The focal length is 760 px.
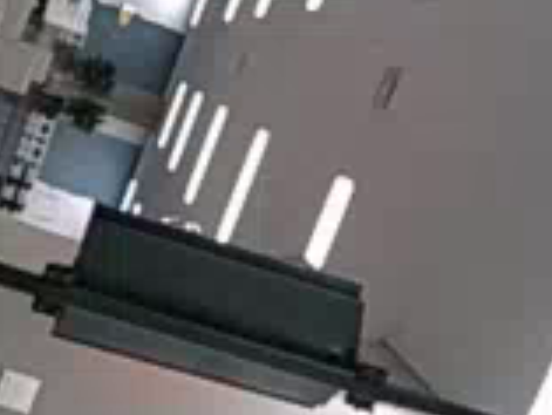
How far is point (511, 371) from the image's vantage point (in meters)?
2.639

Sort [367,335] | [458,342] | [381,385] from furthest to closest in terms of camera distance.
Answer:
1. [367,335]
2. [458,342]
3. [381,385]

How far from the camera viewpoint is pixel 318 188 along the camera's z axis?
4899mm

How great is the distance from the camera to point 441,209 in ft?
11.127

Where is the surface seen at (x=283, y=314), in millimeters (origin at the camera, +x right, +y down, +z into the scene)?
(11, 251, 1814)

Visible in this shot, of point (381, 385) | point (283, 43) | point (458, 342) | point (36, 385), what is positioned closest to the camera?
point (381, 385)

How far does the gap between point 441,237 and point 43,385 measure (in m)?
1.762

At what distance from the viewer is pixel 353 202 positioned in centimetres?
429.9

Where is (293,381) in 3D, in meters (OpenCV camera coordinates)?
(0.036, 0.409, 1.826)

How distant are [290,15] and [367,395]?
5.687m

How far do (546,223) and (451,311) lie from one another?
556 mm

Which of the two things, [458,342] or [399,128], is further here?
[399,128]

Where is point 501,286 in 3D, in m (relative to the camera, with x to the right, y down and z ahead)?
(0.798, 0.281, 2.838)

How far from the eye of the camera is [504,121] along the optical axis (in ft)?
10.317

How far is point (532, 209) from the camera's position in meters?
2.809

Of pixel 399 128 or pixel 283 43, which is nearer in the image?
pixel 399 128

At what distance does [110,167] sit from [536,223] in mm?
8330

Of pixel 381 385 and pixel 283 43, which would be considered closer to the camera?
pixel 381 385

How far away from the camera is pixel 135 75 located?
10242mm

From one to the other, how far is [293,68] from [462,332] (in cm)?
375.3

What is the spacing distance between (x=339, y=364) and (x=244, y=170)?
500.0 centimetres

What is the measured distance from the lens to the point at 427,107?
3850mm

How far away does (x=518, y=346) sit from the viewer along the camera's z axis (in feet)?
8.662
